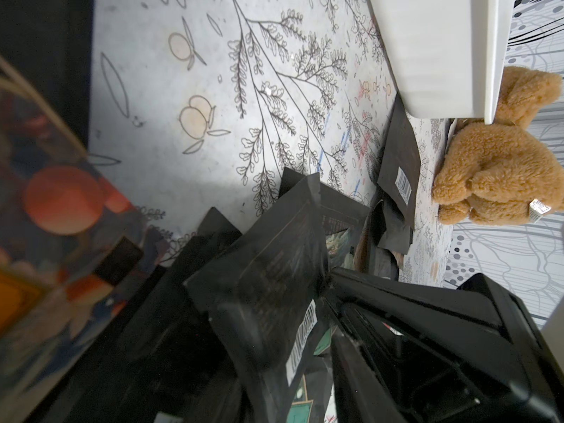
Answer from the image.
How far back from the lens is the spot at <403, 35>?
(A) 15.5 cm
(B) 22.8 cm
A
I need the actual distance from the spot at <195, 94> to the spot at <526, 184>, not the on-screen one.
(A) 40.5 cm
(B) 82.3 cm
A
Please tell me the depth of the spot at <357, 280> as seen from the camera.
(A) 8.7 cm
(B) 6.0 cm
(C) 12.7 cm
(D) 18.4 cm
C
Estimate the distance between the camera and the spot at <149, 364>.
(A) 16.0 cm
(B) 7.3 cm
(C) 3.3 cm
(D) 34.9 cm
B
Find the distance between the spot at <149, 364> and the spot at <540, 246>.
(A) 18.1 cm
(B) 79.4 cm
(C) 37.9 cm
B
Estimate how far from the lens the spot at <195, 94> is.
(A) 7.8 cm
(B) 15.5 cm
A
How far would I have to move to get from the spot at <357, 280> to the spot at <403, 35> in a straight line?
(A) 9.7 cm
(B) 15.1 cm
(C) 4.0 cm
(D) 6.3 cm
B
